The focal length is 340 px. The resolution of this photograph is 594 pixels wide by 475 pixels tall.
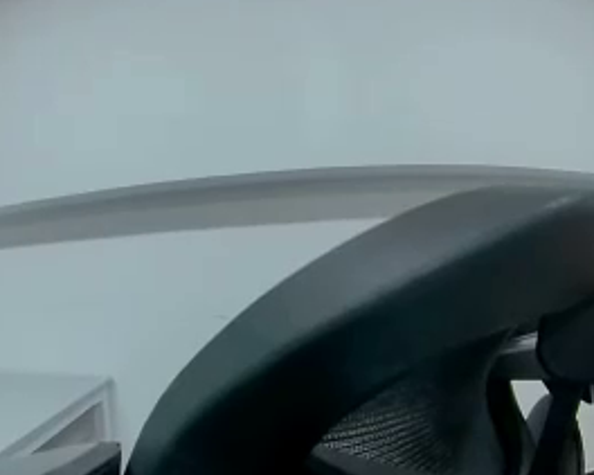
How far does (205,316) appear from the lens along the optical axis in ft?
3.887

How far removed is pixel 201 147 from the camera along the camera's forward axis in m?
1.132

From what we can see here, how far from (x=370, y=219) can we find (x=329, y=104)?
0.429 m

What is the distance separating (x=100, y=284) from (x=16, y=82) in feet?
3.177

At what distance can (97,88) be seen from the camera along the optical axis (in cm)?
111.7

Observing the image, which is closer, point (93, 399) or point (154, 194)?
point (93, 399)

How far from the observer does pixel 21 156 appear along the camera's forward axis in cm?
104.8

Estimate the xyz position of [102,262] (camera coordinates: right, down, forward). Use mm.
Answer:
(-744, 82, 1162)

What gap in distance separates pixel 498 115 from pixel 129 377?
174.9cm

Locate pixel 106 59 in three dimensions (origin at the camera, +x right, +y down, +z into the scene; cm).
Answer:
(-69.4, -72.9, 113.5)

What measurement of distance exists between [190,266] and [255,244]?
255 millimetres

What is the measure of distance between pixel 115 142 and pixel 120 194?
0.192 metres

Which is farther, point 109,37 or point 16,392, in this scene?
point 109,37

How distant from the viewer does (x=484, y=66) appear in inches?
51.18

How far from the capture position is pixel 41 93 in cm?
108.9

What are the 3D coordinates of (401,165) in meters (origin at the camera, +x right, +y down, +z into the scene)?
(0.364, -0.250, 1.213)

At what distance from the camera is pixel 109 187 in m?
1.075

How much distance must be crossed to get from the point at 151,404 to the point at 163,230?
0.687 m

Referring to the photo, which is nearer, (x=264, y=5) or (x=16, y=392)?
(x=16, y=392)

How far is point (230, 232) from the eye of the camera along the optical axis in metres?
1.227

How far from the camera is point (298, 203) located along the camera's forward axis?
4.149ft
